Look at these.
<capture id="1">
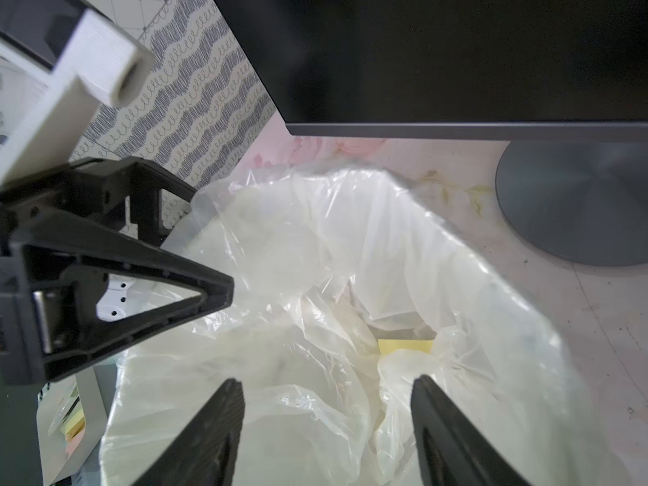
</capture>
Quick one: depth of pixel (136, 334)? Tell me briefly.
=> Depth: 13.7 cm.
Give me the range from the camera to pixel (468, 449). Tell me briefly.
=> Pixel (468, 449) sits about 6.7 cm away.
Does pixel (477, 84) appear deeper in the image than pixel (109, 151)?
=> no
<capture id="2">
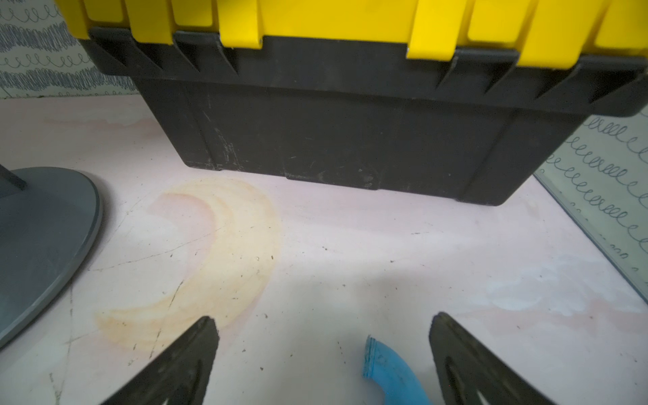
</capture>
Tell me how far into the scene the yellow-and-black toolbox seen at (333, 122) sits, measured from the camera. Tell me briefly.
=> Somewhere near 17.5 cm.
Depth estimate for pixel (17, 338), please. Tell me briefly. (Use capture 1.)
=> Depth: 11.1 cm.
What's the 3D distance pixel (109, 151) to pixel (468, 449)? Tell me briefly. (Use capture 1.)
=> Roughly 68.5 cm in a straight line.
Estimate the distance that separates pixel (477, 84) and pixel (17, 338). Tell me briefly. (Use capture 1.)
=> Straight line: 27.5 cm.
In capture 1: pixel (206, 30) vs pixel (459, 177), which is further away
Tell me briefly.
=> The farther one is pixel (206, 30).
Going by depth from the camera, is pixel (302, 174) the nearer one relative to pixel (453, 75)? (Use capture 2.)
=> no
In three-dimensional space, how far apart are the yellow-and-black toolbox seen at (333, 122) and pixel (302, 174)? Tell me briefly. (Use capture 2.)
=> roughly 6.9 cm
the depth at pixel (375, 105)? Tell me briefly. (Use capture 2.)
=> It's 15.9 cm away.
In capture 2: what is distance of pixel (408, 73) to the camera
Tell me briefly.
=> Approximately 12.9 cm.
